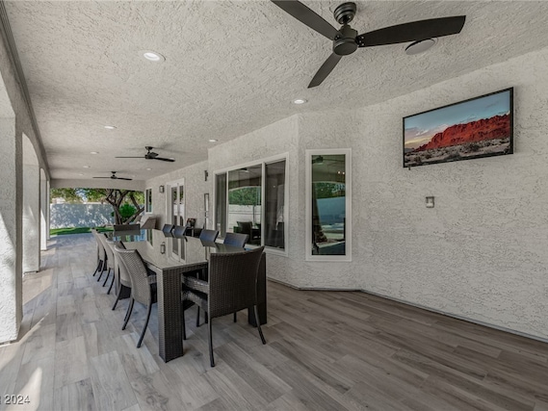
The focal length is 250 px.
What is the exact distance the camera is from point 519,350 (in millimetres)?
2089

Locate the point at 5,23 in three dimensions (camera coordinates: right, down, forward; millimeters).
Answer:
(-1935, -1315, 1883)

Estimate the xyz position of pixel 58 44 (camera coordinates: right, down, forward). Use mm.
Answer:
(-1800, -1347, 2165)

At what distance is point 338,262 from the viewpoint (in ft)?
11.9

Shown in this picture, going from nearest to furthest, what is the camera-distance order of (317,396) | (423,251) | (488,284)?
1. (317,396)
2. (488,284)
3. (423,251)

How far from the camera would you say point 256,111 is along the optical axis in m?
3.65

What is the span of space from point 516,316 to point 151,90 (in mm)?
4558

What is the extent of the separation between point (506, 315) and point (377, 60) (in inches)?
111

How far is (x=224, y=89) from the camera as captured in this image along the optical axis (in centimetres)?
298

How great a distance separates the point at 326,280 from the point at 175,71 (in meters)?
3.21

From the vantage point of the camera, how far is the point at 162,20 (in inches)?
73.2

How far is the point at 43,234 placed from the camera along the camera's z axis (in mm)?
7429

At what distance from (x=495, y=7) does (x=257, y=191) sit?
12.0 feet

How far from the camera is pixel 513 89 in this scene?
233cm

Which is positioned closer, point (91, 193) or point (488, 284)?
point (488, 284)

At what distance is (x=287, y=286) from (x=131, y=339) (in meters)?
2.13

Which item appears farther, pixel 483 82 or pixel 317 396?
pixel 483 82

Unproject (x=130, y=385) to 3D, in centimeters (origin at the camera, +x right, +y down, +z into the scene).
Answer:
(-100, 127, 180)

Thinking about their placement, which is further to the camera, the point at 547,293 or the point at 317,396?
the point at 547,293

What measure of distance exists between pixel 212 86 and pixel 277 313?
273cm

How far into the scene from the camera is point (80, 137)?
501 cm

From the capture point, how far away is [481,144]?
8.17 feet

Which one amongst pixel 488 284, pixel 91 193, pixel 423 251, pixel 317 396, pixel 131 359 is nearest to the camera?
pixel 317 396
